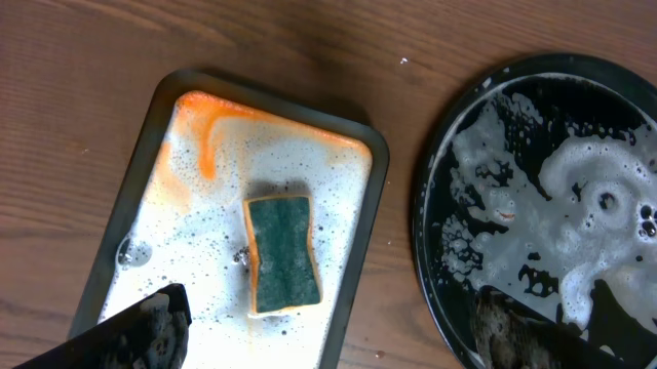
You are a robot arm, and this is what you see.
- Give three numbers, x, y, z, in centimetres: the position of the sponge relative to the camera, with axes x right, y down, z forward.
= (-4.1, 2.3, 26.0)
